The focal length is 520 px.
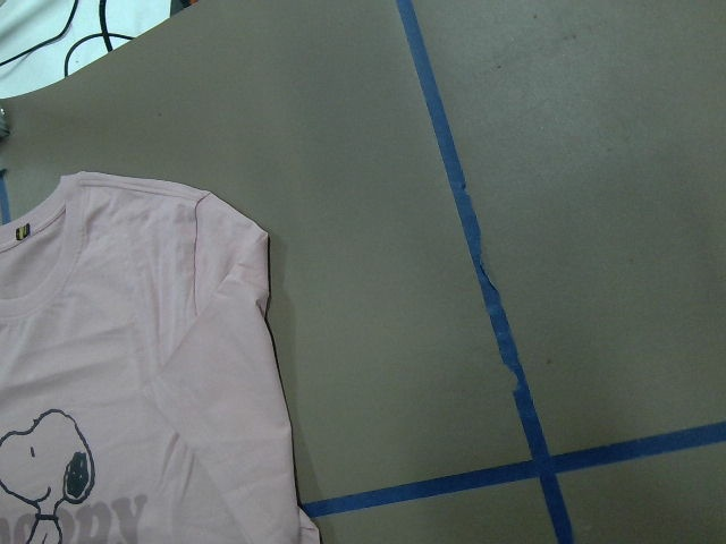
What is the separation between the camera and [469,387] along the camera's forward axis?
32.4cm

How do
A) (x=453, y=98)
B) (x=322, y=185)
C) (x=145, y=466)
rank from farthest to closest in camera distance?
(x=145, y=466)
(x=322, y=185)
(x=453, y=98)

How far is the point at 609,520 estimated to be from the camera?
0.29m

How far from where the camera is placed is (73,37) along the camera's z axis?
2.044 feet

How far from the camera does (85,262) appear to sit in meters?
0.44

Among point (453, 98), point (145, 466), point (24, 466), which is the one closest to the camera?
point (453, 98)

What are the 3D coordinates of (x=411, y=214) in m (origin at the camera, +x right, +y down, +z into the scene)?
(0.031, -0.037, 0.349)

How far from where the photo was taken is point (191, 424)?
0.39 meters

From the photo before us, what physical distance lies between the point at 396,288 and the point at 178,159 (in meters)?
0.21

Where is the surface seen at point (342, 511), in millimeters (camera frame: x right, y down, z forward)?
(-15, 158, 344)

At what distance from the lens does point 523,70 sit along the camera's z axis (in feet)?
1.09

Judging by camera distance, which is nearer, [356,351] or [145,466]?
[356,351]

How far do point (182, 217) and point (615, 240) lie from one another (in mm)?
308

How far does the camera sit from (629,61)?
312 mm

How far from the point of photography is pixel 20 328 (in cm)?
45.8

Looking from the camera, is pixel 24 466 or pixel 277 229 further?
pixel 24 466

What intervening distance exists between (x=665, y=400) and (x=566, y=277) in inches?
3.34

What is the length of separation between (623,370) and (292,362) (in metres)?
0.21

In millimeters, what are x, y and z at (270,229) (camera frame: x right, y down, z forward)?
(-69, -30, 385)

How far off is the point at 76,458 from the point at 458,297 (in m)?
0.33

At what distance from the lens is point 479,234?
13.06 inches

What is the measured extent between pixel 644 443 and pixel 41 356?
45.9cm

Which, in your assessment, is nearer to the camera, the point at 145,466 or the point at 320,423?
the point at 320,423
